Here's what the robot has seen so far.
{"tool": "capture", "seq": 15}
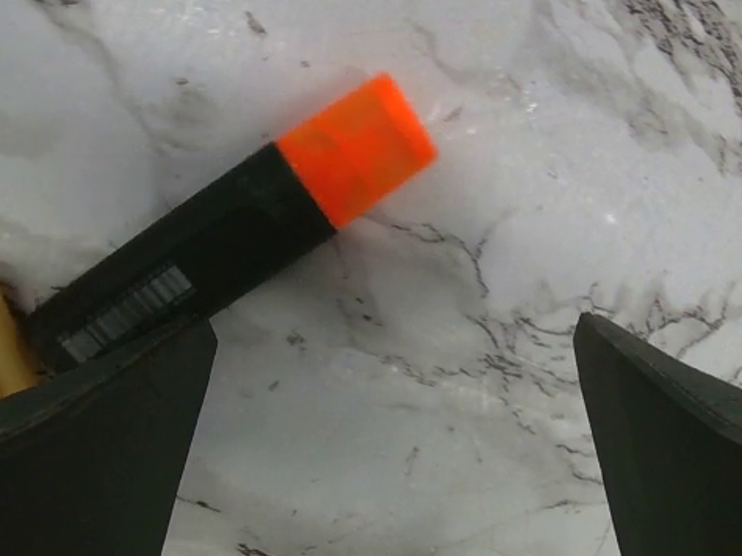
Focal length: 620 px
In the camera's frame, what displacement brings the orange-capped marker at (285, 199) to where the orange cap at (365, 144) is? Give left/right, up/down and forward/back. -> Right by 1.8 centimetres, up by 1.3 centimetres, forward by 0.3 centimetres
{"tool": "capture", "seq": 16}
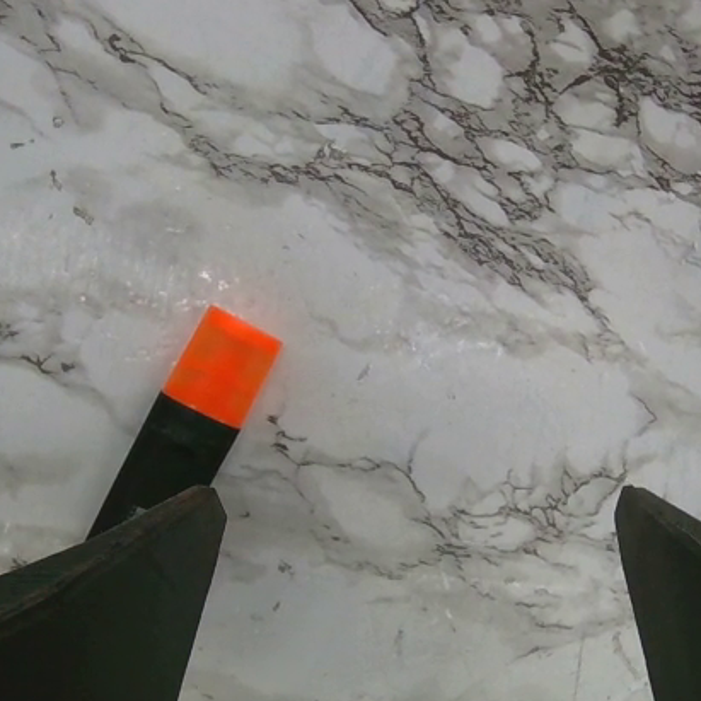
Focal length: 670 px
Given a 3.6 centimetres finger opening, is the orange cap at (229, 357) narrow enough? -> Yes
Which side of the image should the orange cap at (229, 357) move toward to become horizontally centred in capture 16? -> Right
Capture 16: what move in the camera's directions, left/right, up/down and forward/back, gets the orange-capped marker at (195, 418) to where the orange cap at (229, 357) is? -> Right by 1.0 centimetres, up by 2.0 centimetres, forward by 0.3 centimetres
